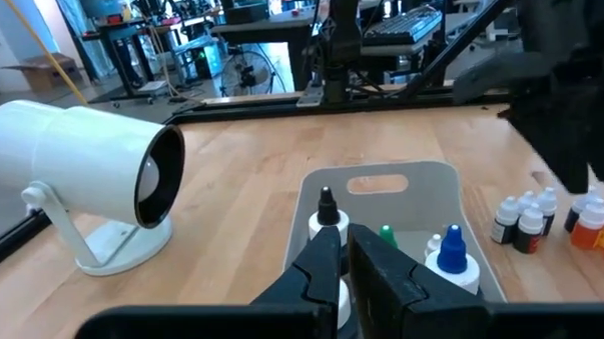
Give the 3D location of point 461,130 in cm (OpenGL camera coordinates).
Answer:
(26.4, 6.4, -52.9)

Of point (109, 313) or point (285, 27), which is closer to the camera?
point (109, 313)

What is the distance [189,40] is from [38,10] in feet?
6.31

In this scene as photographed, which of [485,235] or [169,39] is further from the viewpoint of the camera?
[169,39]

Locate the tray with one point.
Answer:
[408, 183]

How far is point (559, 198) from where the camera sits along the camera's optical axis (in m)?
0.35

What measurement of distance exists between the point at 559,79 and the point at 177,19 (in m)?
4.83

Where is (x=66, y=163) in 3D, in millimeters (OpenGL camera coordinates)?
(-204, 5, -285)

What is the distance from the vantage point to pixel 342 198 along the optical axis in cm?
33.3

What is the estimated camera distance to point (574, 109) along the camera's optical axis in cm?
21.4

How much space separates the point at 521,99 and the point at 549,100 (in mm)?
18

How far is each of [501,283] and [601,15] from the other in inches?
8.13

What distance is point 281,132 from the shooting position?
0.63 meters

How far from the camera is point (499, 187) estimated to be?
38.3cm

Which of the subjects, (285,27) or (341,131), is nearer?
(341,131)

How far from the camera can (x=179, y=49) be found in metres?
4.32

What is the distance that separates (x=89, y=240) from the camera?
1.237 ft

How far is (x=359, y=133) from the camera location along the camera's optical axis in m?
0.57
